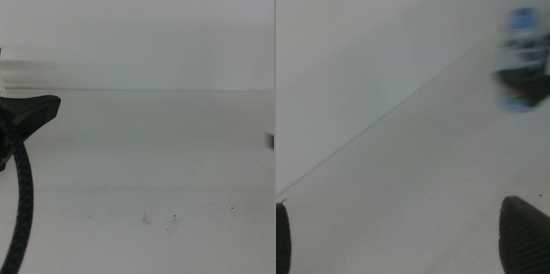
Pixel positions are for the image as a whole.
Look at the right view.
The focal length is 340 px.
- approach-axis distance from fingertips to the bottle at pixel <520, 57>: 38 centimetres
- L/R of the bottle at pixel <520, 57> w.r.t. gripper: Right
